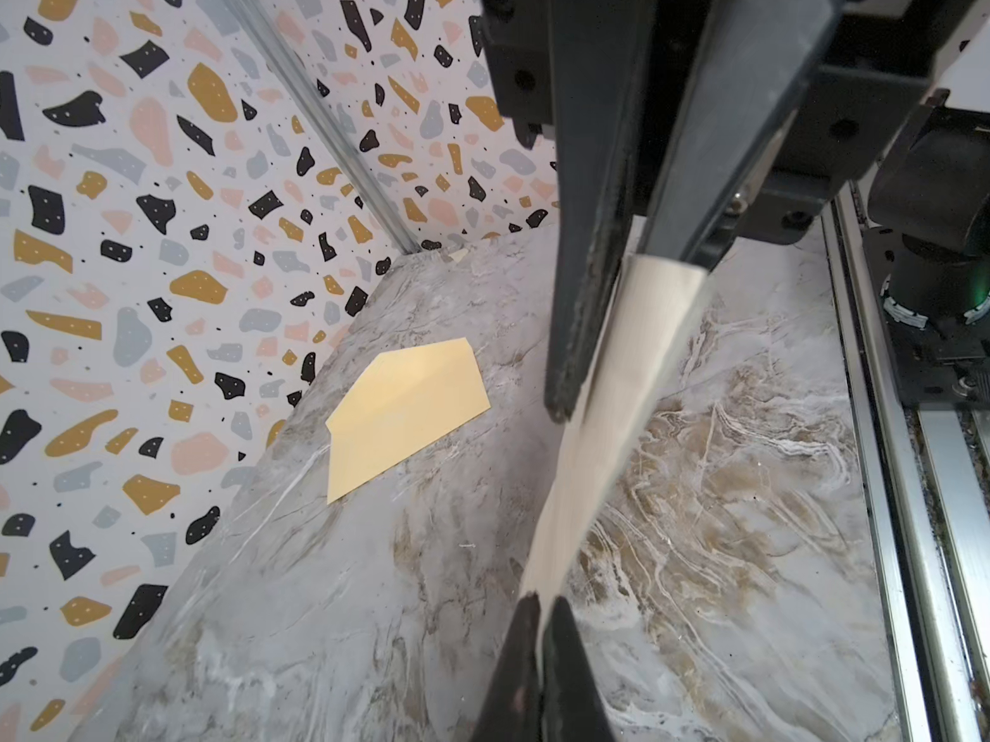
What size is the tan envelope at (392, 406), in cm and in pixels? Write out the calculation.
Physical span ~ 21.7 cm
Opposite edges: (331, 443), (475, 357)
Span in pixels = sqrt((475 - 331)**2 + (443 - 357)**2) = 168 px
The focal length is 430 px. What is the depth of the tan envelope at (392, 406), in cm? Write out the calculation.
Distance = focal length * physical span / span in pixels = 430 * 21.7 / 168 = 55.5 cm
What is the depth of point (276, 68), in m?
0.653
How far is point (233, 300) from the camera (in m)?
0.605
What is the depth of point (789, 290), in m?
0.426
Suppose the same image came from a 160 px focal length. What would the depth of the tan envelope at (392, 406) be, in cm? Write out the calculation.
Distance = focal length * physical span / span in pixels = 160 * 21.7 / 168 = 20.7 cm
